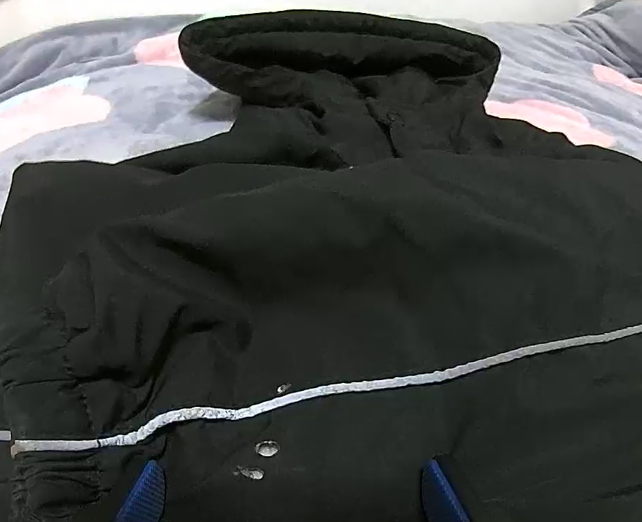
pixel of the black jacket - (379, 301)
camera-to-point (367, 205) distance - 15 cm
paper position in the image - not visible
